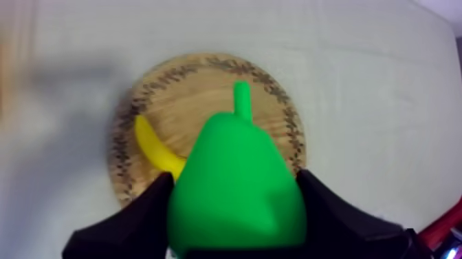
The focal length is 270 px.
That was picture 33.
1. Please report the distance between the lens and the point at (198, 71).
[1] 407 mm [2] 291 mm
[1]
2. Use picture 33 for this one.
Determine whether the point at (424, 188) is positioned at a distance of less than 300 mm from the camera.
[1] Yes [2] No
[2]
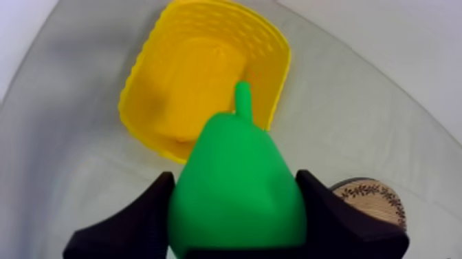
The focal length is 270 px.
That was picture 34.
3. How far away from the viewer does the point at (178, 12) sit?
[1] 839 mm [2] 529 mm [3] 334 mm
[3]
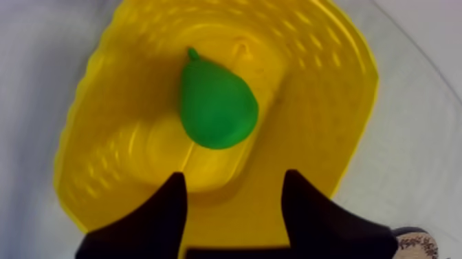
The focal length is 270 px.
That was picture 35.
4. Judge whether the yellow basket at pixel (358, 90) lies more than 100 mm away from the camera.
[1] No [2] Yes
[2]
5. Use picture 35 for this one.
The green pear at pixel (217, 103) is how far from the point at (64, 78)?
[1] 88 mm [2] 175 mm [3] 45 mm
[2]
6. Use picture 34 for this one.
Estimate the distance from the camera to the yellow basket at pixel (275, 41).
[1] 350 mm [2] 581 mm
[1]
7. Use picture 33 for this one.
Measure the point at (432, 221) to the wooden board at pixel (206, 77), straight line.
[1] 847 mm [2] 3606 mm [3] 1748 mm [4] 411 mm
[1]
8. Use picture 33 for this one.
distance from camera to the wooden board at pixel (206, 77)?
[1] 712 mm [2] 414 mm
[2]
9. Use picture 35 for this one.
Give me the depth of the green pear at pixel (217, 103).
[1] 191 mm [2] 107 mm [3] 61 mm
[1]
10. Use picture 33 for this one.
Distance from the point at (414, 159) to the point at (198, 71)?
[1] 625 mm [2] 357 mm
[1]
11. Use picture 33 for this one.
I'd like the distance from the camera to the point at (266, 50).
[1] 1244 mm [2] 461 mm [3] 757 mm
[2]
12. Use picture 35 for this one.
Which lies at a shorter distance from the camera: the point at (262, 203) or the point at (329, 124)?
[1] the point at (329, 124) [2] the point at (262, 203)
[1]
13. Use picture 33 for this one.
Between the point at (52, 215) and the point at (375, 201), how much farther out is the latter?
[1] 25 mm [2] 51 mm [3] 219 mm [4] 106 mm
[3]
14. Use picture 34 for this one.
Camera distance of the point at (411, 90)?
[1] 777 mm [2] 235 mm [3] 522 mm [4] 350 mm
[3]
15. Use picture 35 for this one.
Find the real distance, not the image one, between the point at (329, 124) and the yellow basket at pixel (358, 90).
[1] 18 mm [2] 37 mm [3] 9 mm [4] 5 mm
[2]
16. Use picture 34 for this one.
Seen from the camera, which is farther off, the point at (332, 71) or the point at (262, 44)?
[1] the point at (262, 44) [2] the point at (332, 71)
[2]
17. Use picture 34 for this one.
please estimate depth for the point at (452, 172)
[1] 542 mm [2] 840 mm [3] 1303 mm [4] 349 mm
[1]
